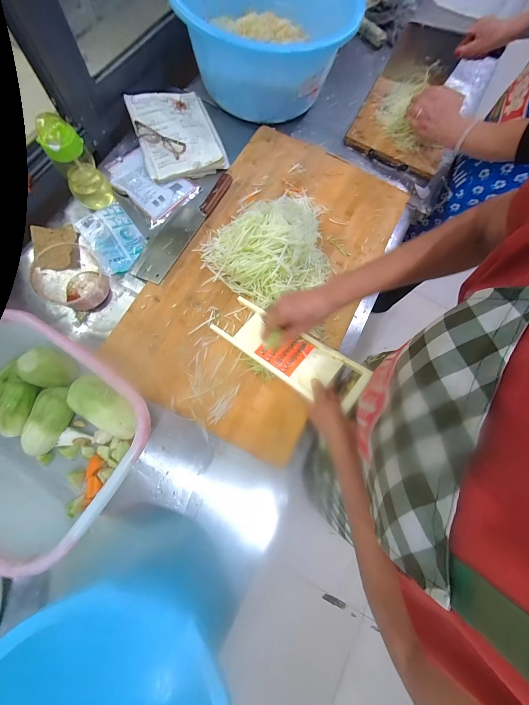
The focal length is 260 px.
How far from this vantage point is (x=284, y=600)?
141.3 centimetres

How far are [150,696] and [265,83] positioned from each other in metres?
1.432

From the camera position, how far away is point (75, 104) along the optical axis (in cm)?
61.7

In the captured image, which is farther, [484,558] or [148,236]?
[148,236]

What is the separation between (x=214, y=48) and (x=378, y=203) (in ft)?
1.690

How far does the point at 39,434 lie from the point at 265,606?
151.1 centimetres

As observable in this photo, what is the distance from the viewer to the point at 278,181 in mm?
695

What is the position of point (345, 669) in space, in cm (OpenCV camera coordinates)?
(42.3, 166.5, 138.0)

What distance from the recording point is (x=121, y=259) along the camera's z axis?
632 mm

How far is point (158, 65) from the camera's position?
706 mm

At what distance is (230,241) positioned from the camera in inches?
24.01

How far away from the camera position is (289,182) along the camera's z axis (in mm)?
688

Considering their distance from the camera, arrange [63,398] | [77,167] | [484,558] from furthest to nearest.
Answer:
[77,167], [63,398], [484,558]

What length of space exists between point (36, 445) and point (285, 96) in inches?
38.93

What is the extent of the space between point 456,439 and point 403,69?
3.348ft

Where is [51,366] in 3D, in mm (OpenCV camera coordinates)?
(-395, 26, 487)

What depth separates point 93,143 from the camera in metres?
0.682

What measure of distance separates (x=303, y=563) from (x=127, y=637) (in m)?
0.915

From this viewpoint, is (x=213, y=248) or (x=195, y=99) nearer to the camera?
(x=213, y=248)

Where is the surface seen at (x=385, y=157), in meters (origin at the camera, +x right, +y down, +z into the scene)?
(0.346, -0.556, 0.751)

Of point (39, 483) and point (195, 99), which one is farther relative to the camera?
point (195, 99)

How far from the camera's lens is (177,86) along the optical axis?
0.749 meters

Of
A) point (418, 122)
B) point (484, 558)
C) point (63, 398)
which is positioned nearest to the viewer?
point (484, 558)
